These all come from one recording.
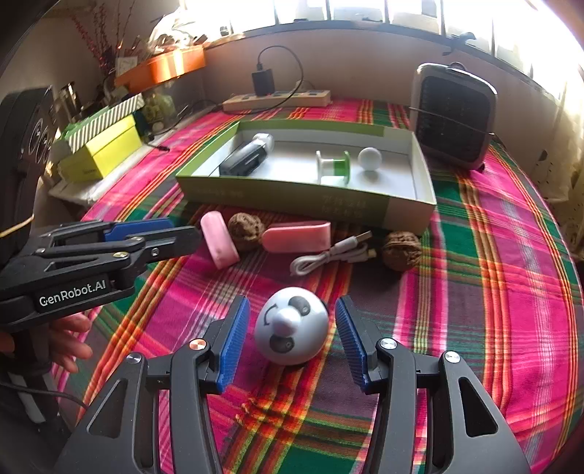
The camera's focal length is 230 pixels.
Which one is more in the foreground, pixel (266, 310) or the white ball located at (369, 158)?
Looking at pixel (266, 310) and the white ball located at (369, 158), what sits nearer the lens is pixel (266, 310).

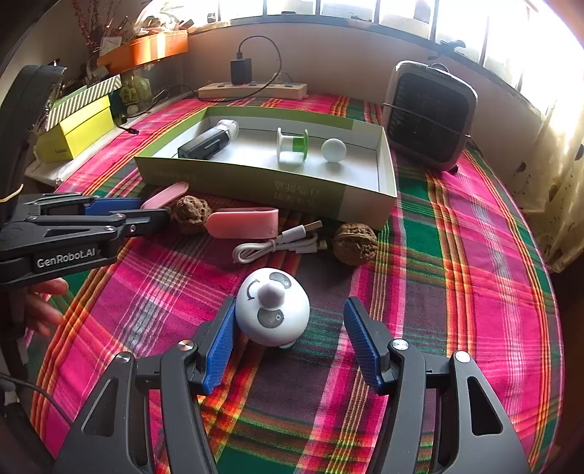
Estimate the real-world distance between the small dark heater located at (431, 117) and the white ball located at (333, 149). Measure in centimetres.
The real-world distance between the small dark heater located at (431, 117) and the white ball located at (333, 149) is approximately 13.6 cm.

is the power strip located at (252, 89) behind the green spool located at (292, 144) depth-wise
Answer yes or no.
Yes

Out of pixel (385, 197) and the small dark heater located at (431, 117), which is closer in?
In this photo, of pixel (385, 197) and the small dark heater located at (431, 117), the one closer to the camera is pixel (385, 197).

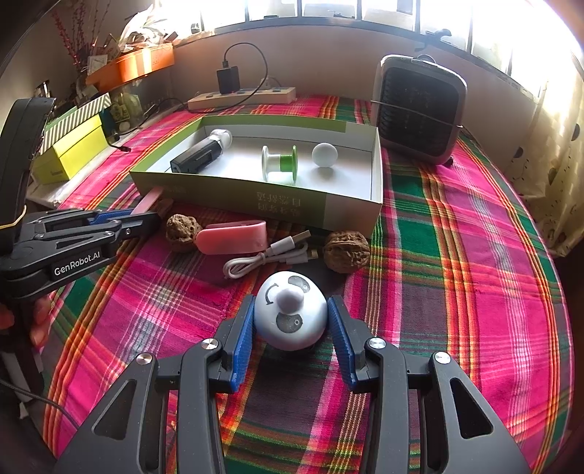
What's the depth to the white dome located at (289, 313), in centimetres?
Along the camera's viewing axis, the white dome located at (289, 313) is 10.2 cm out.

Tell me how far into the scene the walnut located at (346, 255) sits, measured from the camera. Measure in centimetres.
The distance between the camera and the walnut located at (346, 255) comes out to 13.0 cm.

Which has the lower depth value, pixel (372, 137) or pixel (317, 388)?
Comparing pixel (372, 137) with pixel (317, 388), the nearer to the camera is pixel (317, 388).

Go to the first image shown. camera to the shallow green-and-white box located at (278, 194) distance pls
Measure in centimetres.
The shallow green-and-white box located at (278, 194) sits 18.2 cm from the camera.

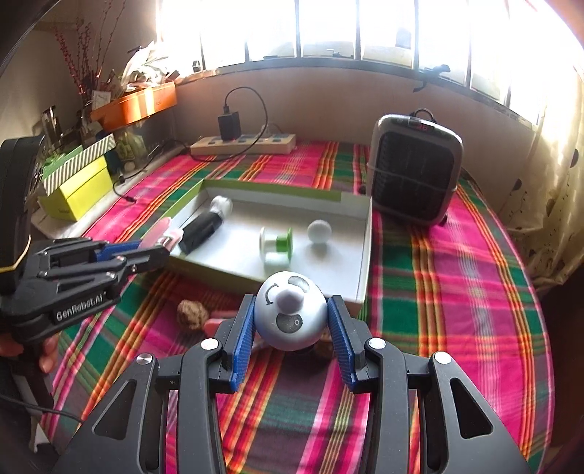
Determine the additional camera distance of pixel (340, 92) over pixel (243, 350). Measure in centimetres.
The offset in depth of pixel (340, 92) relative to pixel (243, 350) is 34.5 cm.

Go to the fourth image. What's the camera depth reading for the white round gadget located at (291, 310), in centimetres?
Relative to the camera, the white round gadget located at (291, 310) sits at a depth of 10.4 cm.

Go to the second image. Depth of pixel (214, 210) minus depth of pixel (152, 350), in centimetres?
The depth of pixel (214, 210) exceeds that of pixel (152, 350) by 7.2 cm.

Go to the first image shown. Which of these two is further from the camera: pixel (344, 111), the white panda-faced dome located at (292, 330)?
From the camera's viewpoint, the farther of pixel (344, 111) and the white panda-faced dome located at (292, 330) is pixel (344, 111).

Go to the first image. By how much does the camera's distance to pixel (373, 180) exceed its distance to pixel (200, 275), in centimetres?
Pixel (373, 180) sits deeper in the scene than pixel (200, 275), by 5.1 cm.

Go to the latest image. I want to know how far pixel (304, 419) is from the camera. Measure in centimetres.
Relative to the camera, pixel (304, 419) sits at a depth of 12.3 cm.

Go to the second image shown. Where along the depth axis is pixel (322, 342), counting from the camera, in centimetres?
From the lens, pixel (322, 342) is about 11.4 cm away.

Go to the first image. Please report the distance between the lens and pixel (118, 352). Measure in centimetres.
Pixel (118, 352) sits 12.2 cm from the camera.

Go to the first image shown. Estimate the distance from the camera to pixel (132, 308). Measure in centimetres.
The picture puts pixel (132, 308) at a depth of 14.9 cm.

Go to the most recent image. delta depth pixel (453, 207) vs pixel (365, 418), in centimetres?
Relative to the camera, pixel (453, 207) is deeper than pixel (365, 418) by 18.4 cm.

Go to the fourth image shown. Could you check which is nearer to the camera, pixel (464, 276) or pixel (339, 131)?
Comparing pixel (464, 276) with pixel (339, 131), the nearer to the camera is pixel (464, 276).

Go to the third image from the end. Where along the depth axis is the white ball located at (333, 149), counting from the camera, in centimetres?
The distance between the camera and the white ball located at (333, 149) comes out to 21.0 cm.

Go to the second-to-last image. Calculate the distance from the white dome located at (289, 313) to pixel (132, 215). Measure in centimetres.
A string stretched from the white dome located at (289, 313) to pixel (132, 215) would measure 14.2 cm.

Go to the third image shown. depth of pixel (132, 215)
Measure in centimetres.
Pixel (132, 215) lies at roughly 14.5 cm from the camera.

